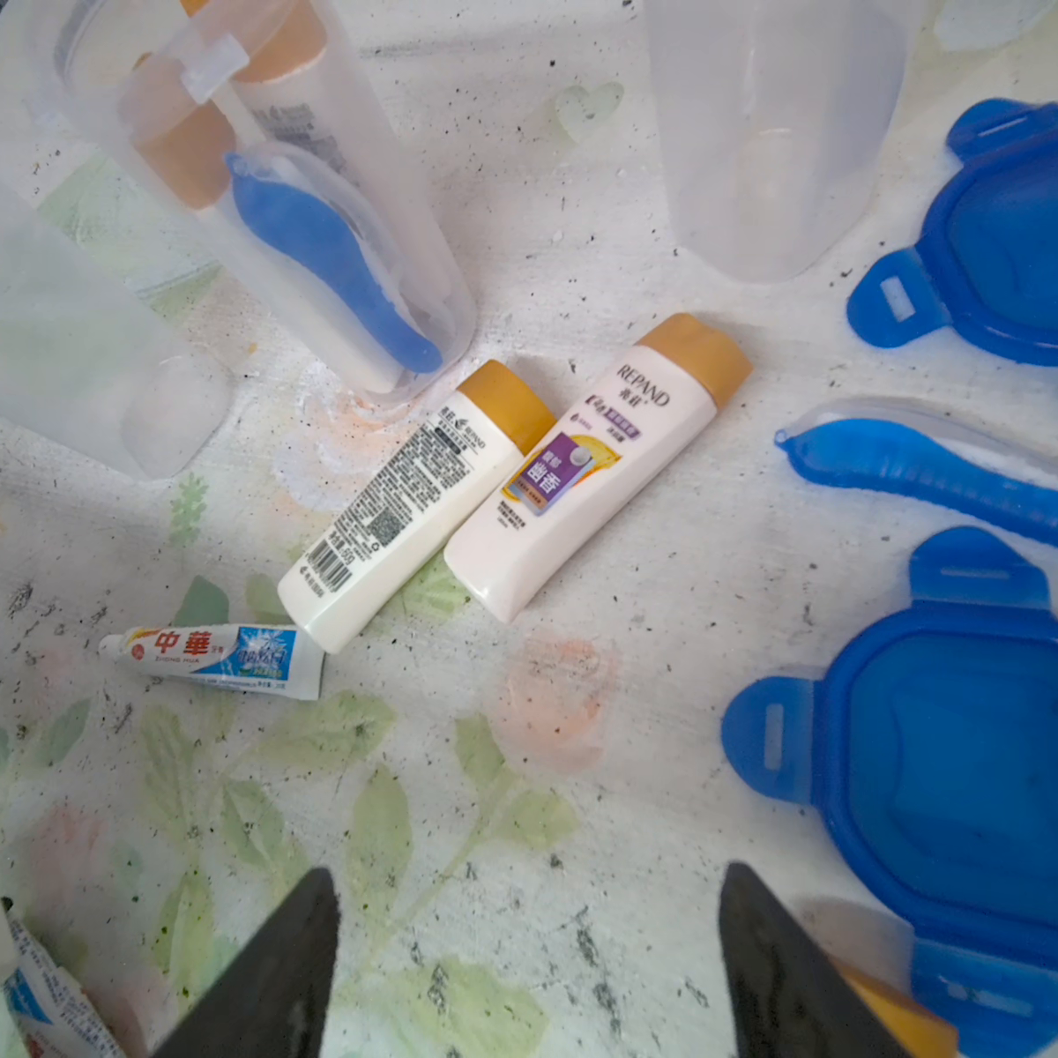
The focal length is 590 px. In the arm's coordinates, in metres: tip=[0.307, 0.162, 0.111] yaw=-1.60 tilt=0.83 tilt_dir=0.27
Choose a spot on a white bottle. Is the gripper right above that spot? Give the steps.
White bottle: at (648, 406)
Where the gripper would land: (628, 829)
Offset right in the image ~ 0.016 m
Offset up in the image ~ 0.126 m
Image right, in the arm's axes = (cos(yaw), sin(yaw)) = (cos(-1.60), sin(-1.60)) = (-0.029, -1.000)
Image up, in the arm's axes = (-sin(yaw), cos(yaw)) = (1.000, -0.029)
Move = offset right * image right + offset up * image up = 0.016 * (-0.029, -1.000) + 0.126 * (1.000, -0.029) = (0.126, -0.020) m
Target = tip + move = (0.307, 0.162) + (0.126, -0.020) = (0.433, 0.142) m
Length of the move = sqrt(0.126**2 + (-0.020)**2) = 0.128 m
Lined up (within 0.02 m)? 0.128 >= 0.02, so no
